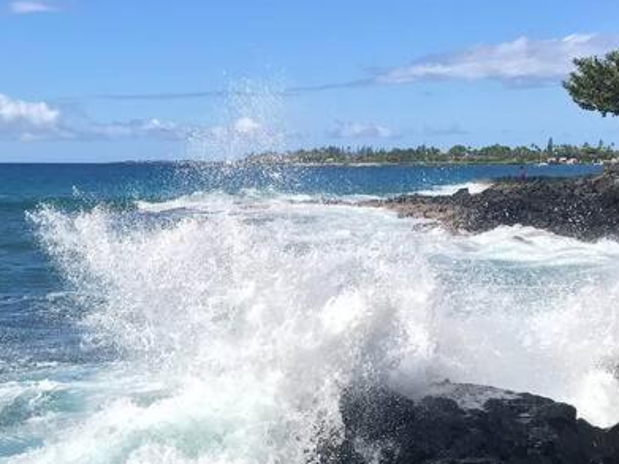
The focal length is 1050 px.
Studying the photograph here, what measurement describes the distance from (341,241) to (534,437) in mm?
21296

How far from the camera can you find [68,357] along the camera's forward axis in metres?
20.8

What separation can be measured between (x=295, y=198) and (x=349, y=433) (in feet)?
200

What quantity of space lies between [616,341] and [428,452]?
682 cm

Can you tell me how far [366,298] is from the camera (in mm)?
15326

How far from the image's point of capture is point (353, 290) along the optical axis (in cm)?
1604

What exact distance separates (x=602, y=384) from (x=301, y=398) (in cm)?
540

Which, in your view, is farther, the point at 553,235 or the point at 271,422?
the point at 553,235

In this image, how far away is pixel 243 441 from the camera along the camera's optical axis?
1293 centimetres

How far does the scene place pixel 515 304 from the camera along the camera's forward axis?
23.4 metres

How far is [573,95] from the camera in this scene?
65267mm

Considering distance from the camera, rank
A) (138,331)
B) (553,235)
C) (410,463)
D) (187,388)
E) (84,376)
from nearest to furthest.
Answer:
(410,463) < (187,388) < (84,376) < (138,331) < (553,235)

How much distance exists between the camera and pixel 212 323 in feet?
56.8

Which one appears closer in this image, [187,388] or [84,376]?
[187,388]

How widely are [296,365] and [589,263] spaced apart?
23.3m

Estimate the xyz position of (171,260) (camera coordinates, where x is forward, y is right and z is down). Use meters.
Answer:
(25.69, -3.39, 0.72)

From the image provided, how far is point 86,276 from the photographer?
33.5 meters

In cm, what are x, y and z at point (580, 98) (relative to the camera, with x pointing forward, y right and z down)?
(6491, 1638, -795)

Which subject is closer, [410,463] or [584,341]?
[410,463]

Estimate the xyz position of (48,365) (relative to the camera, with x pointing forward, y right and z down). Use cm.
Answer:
(2002, -506, 258)

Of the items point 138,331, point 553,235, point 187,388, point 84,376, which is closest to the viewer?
point 187,388

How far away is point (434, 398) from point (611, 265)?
22630 millimetres

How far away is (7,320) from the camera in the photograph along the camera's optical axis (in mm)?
26067
